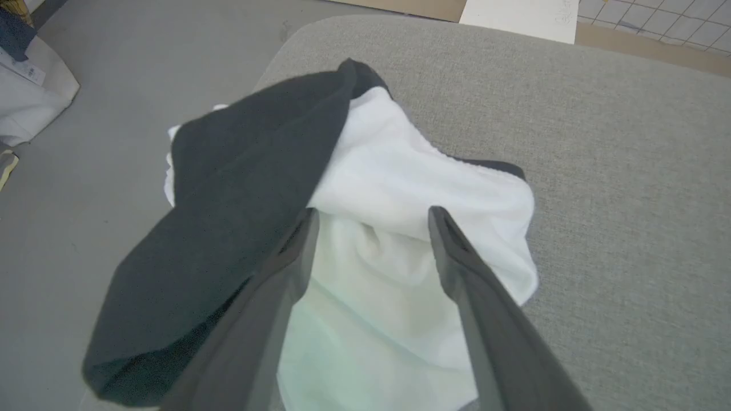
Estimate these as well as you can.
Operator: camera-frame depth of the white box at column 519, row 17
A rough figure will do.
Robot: roughly 54 centimetres
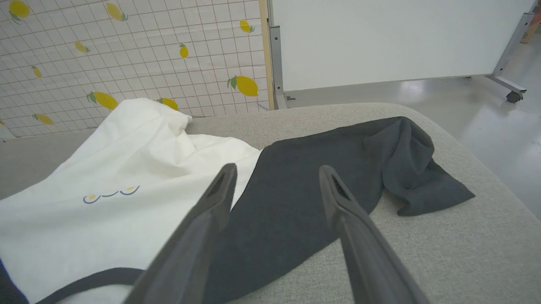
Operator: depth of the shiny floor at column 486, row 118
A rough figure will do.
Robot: roughly 88 centimetres
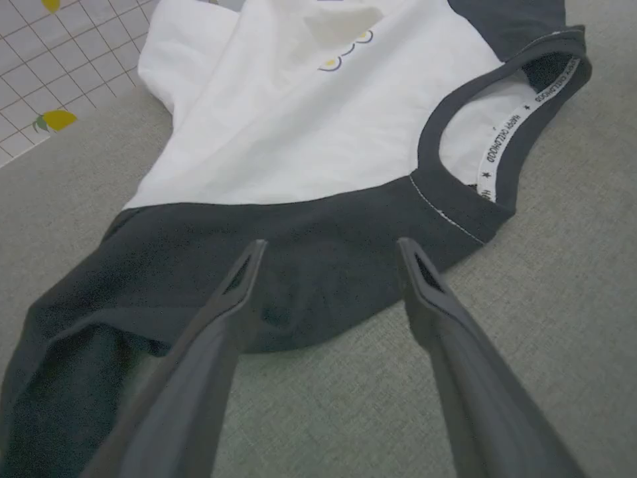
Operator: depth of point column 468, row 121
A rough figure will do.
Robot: roughly 21 centimetres
